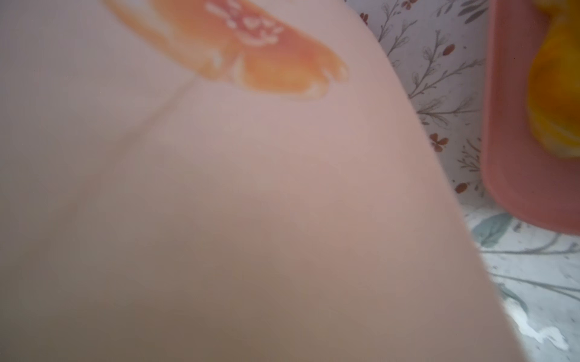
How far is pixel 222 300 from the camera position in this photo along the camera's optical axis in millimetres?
76

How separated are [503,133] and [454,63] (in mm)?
59

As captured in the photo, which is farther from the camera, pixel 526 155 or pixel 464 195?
pixel 464 195

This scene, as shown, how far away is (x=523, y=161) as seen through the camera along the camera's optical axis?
12.3 cm

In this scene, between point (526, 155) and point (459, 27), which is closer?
point (526, 155)

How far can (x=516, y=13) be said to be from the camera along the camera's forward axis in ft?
0.399

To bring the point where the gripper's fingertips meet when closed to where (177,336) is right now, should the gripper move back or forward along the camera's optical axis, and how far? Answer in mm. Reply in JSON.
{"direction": "back", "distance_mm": 26}

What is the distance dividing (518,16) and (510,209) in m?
0.109

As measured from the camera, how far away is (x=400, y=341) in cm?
8.4

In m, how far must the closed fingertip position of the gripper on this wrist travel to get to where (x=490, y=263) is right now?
0.148

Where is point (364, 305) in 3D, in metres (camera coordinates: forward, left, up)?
(0.085, -0.032, -0.051)

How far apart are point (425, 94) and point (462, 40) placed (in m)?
0.038

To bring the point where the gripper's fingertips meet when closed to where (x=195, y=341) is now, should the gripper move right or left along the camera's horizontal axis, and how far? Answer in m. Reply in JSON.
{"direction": "left", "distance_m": 0.027}

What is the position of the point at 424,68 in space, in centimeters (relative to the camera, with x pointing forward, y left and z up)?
(16.5, -11.1, 8.2)

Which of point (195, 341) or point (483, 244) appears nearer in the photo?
point (195, 341)

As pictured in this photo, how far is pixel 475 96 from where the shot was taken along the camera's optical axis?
14.1 centimetres

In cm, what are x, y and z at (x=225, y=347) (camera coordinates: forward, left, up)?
(6.9, 2.1, -5.5)

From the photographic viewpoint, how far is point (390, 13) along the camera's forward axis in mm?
183

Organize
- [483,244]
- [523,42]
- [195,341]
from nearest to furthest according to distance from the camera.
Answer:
[195,341] < [523,42] < [483,244]

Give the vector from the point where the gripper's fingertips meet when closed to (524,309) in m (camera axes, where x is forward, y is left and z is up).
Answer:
(0.034, -0.151, -0.029)

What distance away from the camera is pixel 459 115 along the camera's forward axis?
149 millimetres

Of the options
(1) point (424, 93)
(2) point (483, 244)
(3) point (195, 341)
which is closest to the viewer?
(3) point (195, 341)

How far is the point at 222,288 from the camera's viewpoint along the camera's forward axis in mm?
76

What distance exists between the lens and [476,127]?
0.141 m

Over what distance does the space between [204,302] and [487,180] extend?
0.570 ft
